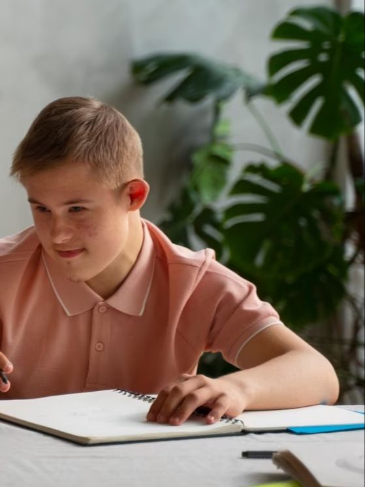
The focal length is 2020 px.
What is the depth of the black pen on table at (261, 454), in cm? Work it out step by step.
Edge pixels: (241, 454), (274, 454)
True span ≈ 3.6 cm
Span in pixels = 274 − 241 = 33 px
Distance = focal length × true span / span in pixels = 2020 × 3.6 / 33 = 220.4 cm
